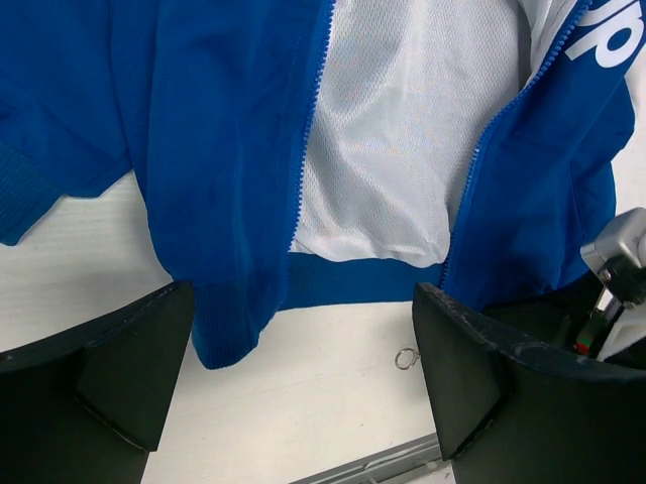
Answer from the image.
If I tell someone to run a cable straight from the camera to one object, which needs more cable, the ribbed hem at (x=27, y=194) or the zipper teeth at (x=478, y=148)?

the zipper teeth

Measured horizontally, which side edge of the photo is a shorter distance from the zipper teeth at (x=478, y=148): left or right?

right

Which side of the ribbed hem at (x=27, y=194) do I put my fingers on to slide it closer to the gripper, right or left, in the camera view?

left

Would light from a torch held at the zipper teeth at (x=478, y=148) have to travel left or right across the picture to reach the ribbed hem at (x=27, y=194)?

left

